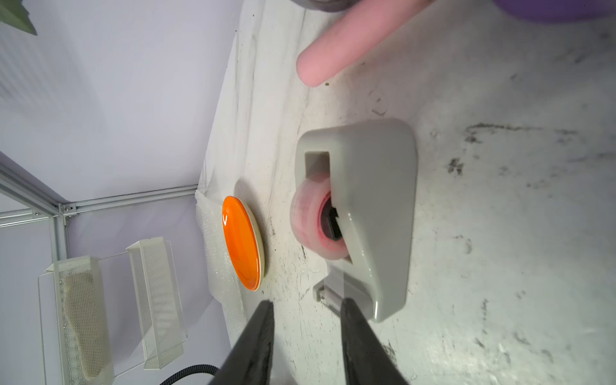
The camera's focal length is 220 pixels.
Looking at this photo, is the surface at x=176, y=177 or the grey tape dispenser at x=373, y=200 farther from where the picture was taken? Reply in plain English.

the surface at x=176, y=177

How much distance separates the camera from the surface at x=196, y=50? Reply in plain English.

It's 349 millimeters away.

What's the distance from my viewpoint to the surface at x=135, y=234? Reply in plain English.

The surface at x=135, y=234 sits about 747 millimeters away.

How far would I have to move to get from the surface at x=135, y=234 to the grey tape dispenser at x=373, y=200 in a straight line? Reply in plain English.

Just about 898 millimeters.

